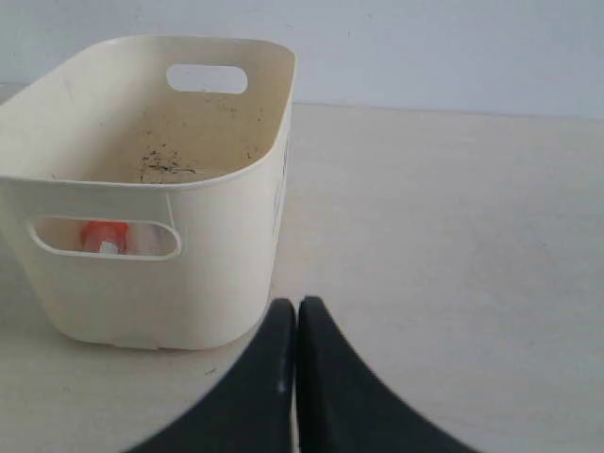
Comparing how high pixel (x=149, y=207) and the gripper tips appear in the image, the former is higher.
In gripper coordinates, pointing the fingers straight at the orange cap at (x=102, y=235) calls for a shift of 0.163 m left and 0.088 m down.
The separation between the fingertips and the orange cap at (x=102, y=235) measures 0.320 m.
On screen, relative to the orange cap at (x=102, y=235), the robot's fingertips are lower.
